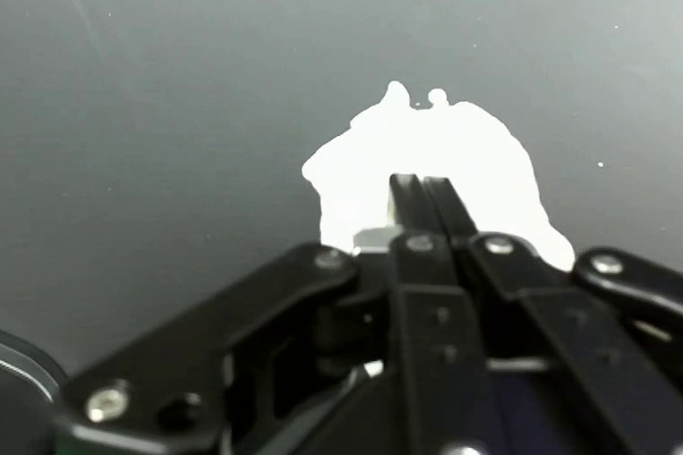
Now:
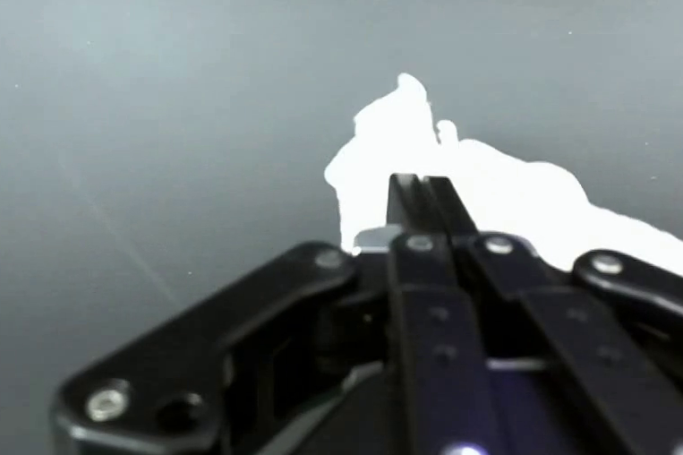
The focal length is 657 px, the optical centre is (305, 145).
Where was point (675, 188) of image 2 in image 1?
[486, 59]
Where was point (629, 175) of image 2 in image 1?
[458, 39]
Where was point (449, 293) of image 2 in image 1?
on the gripper
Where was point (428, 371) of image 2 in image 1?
on the gripper
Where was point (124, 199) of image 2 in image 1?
out of view
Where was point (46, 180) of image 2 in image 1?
out of view
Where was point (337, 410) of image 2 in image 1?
on the gripper
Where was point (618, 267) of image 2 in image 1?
on the gripper
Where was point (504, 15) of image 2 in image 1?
out of view
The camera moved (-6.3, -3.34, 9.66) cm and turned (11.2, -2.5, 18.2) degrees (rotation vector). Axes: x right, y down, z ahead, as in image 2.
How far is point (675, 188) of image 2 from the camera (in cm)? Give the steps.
Match in image 1: (486, 59)
Lens distortion: small
With the camera's turn undone = (486, 59) rotated by (-11.2, 2.5, -18.2) degrees = (498, 129)
Parallax in x = 498 - 675 = -177 px
Pixels from centre = 498 - 305 = 193 px
Depth = (focal length × move right - pixels from centre × move ahead) / parallax = (657 × (-6.3) - 193 × 9.66) / (-177) = (-4139.1 - 1864.38) / (-177) = -6003.48 / (-177) = 33.9 cm
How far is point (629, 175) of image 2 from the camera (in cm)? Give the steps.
Match in image 1: (458, 39)
Lens distortion: small
With the camera's turn undone = (458, 39) rotated by (-11.2, 2.5, -18.2) degrees = (464, 119)
Parallax in x = 464 - 629 = -165 px
Pixels from centre = 464 - 305 = 159 px
Depth = (focal length × move right - pixels from centre × move ahead) / parallax = (657 × (-6.3) - 159 × 9.66) / (-165) = (-4139.1 - 1535.94) / (-165) = -5675.04 / (-165) = 34.4 cm
